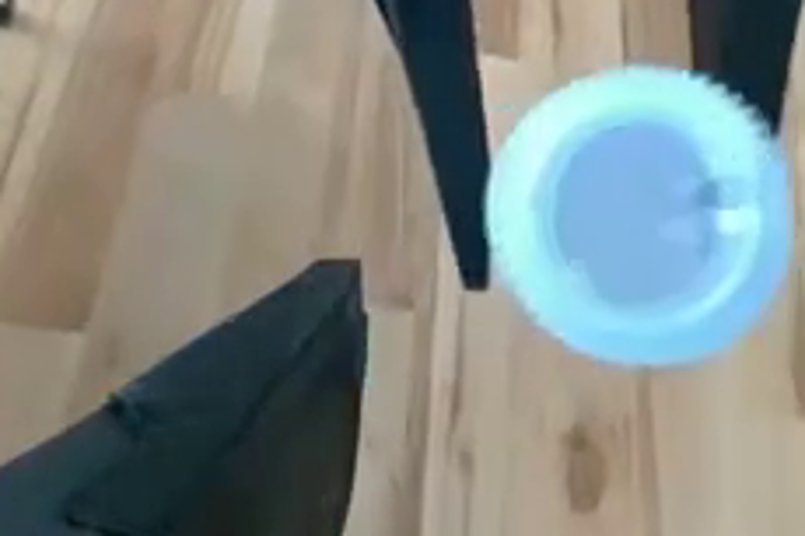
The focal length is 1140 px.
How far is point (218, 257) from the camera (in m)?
0.454
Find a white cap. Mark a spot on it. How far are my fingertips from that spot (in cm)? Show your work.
Where the fingertips would meet: pixel (626, 320), depth ≈ 11.0 cm
White cap: pixel (635, 197), depth ≈ 10.9 cm
Ahead = object depth − fingertip depth = 10.9 − 11.0 = -0.1 cm
Right of the fingertips ≈ 0.1 cm
Down from the fingertips ≈ -1.2 cm
Straight-line distance = √(ahead² + right² + down²) = √((-0.1)² + 0.1² + (-1.2)²) = 1.2 cm
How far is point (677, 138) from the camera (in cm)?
11.0
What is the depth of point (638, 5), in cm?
61.6
